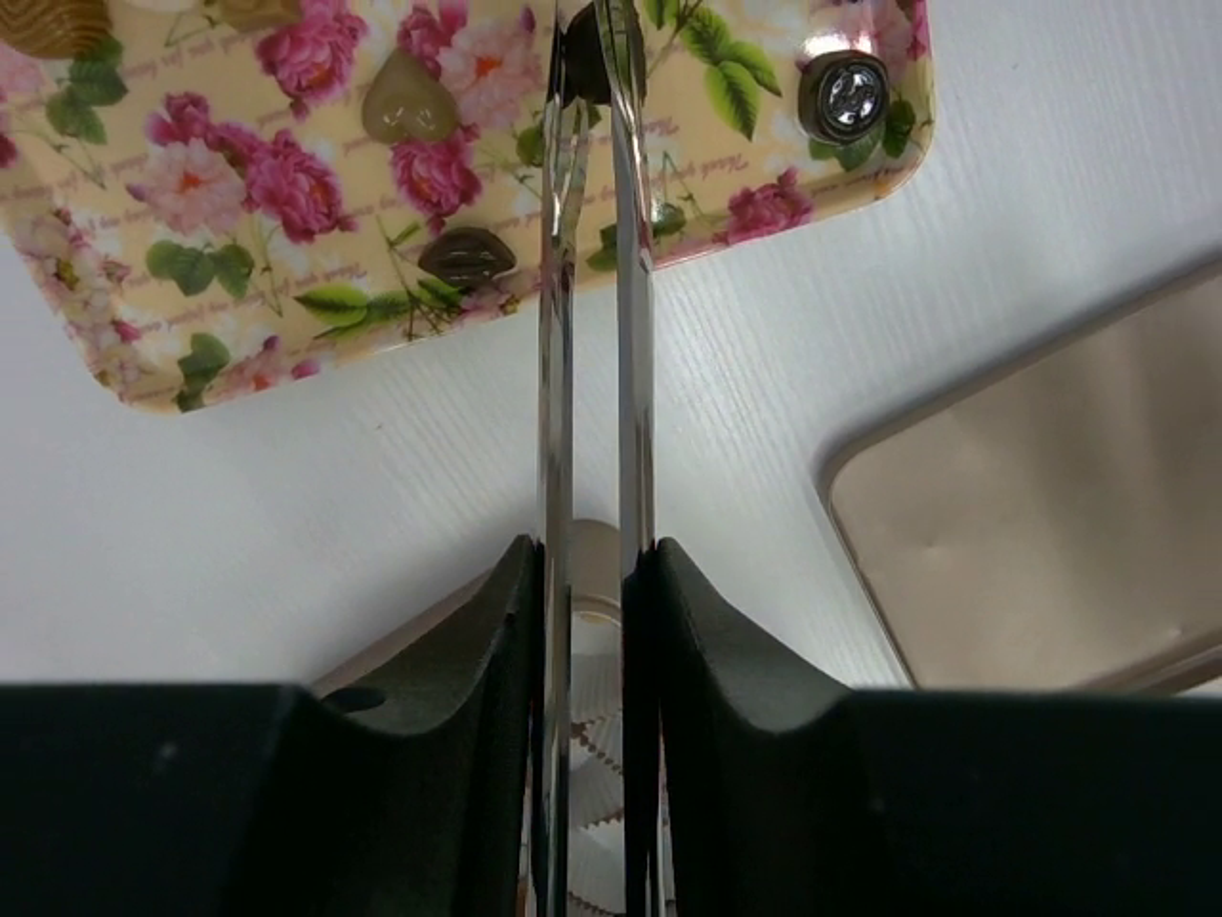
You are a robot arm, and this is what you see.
[request] Give me the width of the small dark chocolate seen at (468, 256), please. [cm]
[reply] Roughly 2.5 cm.
[request] Quick check: how far is the tray seen at (197, 300) from the small dark chocolate seen at (468, 256) in cm?
[reply] Roughly 10.0 cm.
